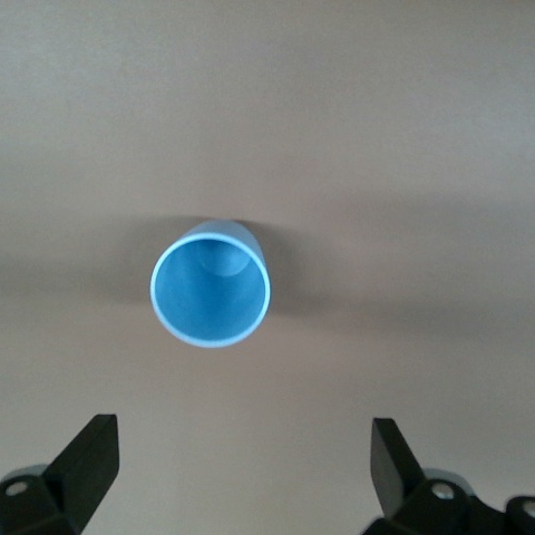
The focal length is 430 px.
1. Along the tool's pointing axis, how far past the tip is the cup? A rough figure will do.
200 mm or so.
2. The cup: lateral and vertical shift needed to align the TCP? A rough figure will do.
I'd say 42 mm to the left and 19 mm up.
